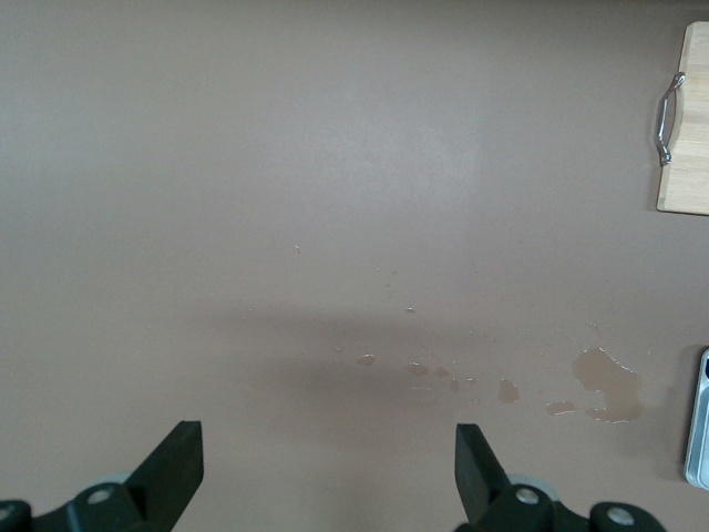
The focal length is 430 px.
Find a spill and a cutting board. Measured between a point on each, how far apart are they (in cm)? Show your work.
Spill: at (599, 374), depth: about 60.4 cm
Cutting board: at (685, 176), depth: about 56.5 cm
Difference across the image: about 28.6 cm
Depth difference = 60.4 - 56.5 = 3.9 cm
Straight-line distance = sqrt(difference across the image^2 + depth difference^2) = sqrt(28.6^2 + 3.9^2) = 28.9 cm
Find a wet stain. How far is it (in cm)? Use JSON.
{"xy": [565, 407], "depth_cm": 61.2}
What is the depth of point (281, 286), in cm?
61.0
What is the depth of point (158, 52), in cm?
58.1
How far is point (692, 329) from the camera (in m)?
0.592
